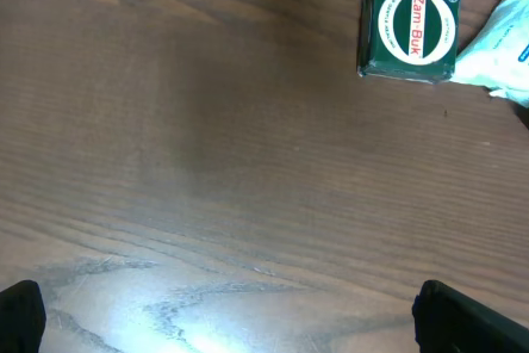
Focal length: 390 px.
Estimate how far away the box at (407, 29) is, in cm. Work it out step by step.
Actual size ≈ 6.3 cm
Opposite edges: (361, 25), (456, 34)
Size in the image = sqrt((456 - 361)^2 + (34 - 25)^2) = 95 px
Depth = focal length * actual size / size in the image = 390 * 6.3 / 95 = 25.9 cm
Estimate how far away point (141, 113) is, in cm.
28.2
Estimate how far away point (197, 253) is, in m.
0.278
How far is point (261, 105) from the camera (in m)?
0.286
